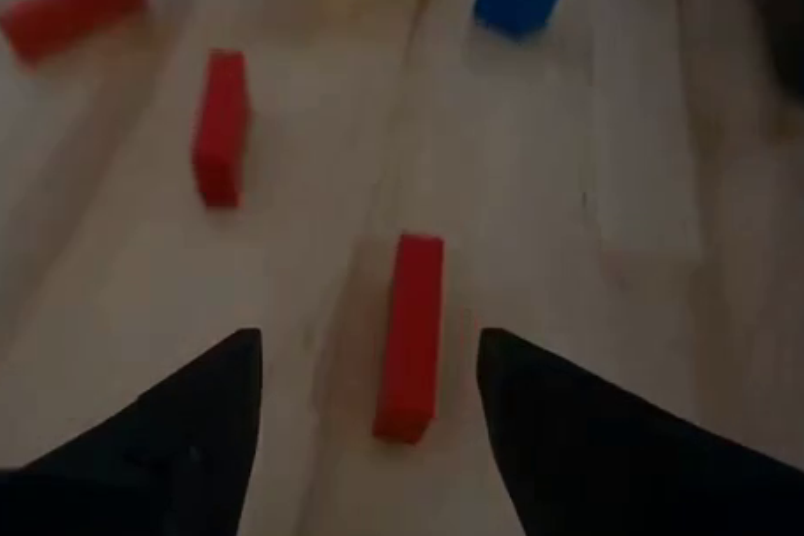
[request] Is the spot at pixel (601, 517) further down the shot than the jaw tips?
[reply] yes
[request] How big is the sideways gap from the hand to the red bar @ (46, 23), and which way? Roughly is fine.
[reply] left: 145mm
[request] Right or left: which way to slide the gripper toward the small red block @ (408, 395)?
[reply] right
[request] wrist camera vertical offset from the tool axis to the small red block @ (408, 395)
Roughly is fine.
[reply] down: 37mm
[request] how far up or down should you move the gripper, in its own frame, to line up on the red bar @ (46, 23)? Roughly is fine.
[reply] up: 70mm
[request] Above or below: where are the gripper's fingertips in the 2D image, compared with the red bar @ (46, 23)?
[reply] below
